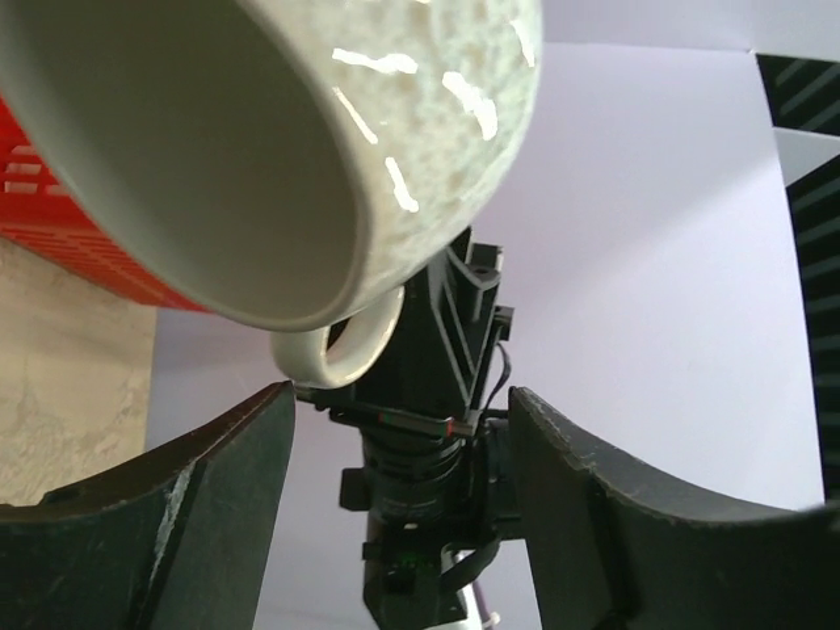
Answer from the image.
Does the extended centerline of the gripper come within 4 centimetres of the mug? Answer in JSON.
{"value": false}
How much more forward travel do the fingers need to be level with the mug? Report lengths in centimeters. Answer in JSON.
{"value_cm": 3.7}
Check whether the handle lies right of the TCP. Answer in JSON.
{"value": false}
